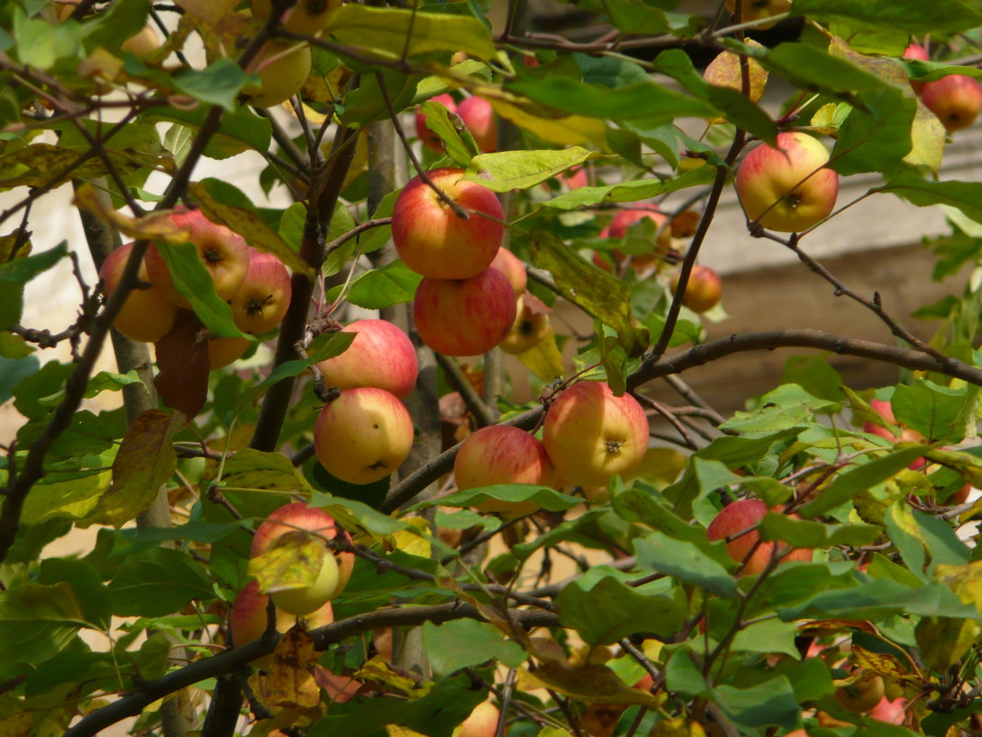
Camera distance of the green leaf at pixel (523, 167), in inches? 33.6
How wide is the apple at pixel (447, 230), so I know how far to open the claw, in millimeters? 60
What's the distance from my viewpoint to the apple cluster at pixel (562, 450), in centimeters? 91.3
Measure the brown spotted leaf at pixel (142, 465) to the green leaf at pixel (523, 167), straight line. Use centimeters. 24.9
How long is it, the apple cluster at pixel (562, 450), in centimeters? 11.2
